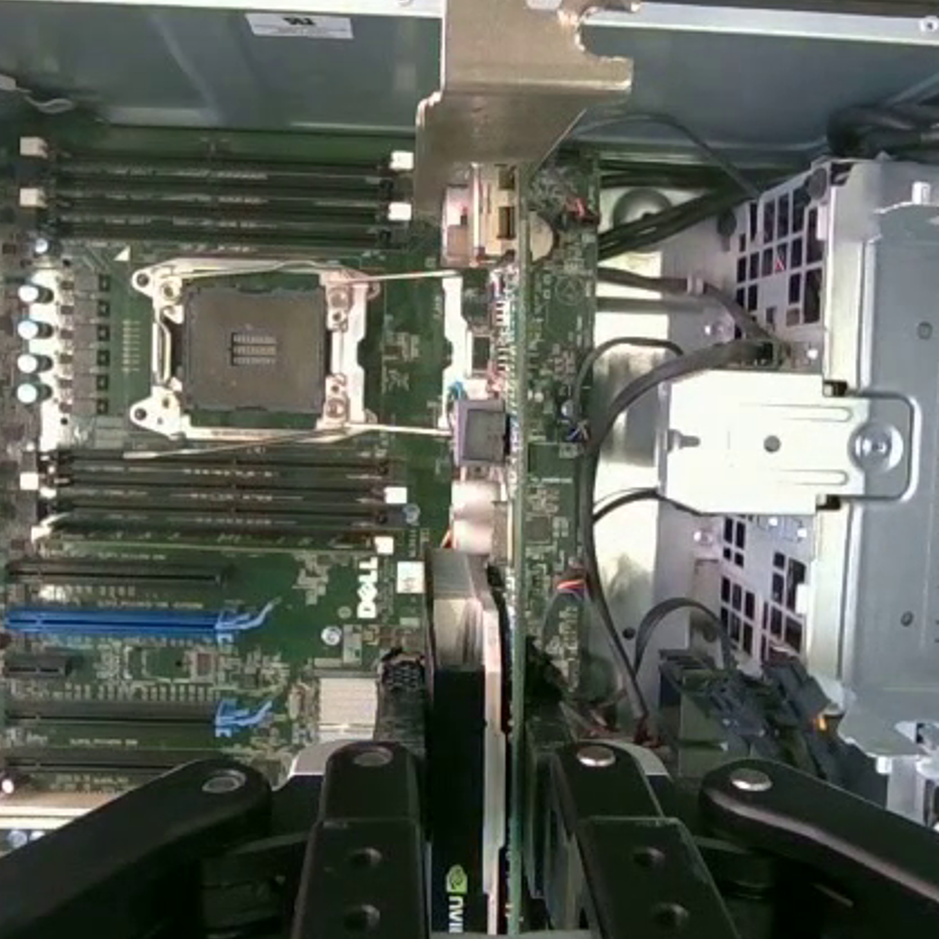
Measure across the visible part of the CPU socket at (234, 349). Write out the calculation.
Physical size ≈ 8.5 cm
Opposite edges: (153, 349), (356, 349)
Size in pixels = 356 - 153 = 203 px
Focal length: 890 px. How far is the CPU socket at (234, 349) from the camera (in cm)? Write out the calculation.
Distance from the camera = focal length × physical size / size in pixels = 890 × 8.5 / 203 = 37.3 cm
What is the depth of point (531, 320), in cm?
37.5
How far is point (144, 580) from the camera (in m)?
0.371
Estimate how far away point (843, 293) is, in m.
0.301
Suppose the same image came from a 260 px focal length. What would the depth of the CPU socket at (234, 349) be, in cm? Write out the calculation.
Distance from the camera = focal length × physical size / size in pixels = 260 × 8.5 / 203 = 10.9 cm
